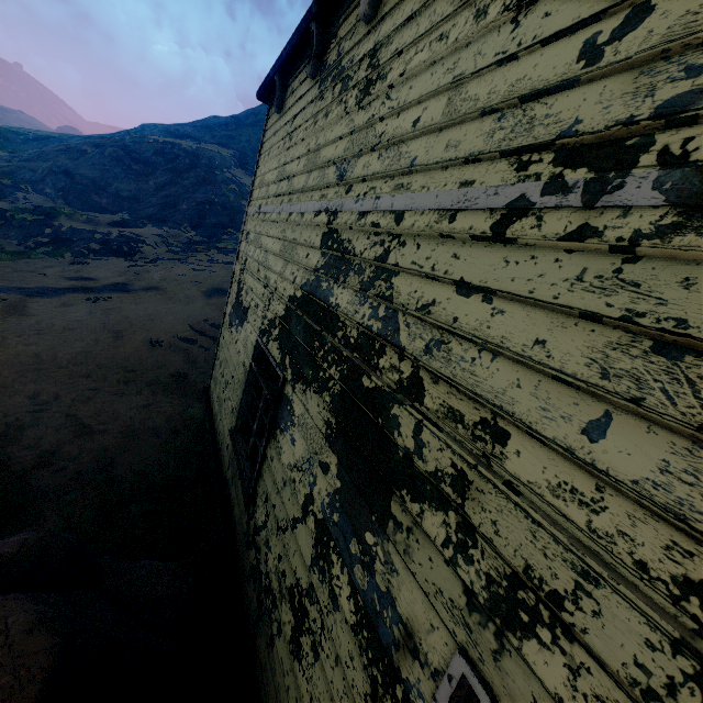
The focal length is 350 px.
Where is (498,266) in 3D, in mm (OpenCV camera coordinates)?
(605, -351, 1449)

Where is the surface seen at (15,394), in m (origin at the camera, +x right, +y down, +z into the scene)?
(-7.16, 0.93, 7.50)

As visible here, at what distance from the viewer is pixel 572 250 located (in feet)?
3.93

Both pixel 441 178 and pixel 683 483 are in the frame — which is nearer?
pixel 683 483

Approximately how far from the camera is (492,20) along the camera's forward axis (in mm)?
1687

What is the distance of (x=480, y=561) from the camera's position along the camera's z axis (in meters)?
1.31

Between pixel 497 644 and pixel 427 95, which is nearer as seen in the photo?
pixel 497 644

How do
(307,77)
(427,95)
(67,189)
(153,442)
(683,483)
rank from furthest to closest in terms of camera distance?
(67,189) > (153,442) > (307,77) > (427,95) > (683,483)

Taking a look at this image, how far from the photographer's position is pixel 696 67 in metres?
0.97

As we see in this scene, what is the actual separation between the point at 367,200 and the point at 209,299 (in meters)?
14.1

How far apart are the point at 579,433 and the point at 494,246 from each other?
81 cm

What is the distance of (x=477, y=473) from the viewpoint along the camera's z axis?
1371 millimetres

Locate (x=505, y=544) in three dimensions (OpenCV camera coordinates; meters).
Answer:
(0.54, 0.67, 1.23)

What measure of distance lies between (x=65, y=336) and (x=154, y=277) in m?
6.82

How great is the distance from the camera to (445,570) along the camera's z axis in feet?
4.77

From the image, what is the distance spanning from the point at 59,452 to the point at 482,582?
25.2ft

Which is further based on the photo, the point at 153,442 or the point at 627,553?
the point at 153,442

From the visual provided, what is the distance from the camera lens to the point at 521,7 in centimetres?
155

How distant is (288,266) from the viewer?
4.05 metres

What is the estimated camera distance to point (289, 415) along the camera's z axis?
3299 millimetres

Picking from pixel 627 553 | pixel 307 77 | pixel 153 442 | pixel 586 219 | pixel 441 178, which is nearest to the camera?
pixel 627 553

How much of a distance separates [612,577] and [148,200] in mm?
33611

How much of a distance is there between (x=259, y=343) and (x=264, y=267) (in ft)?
3.93
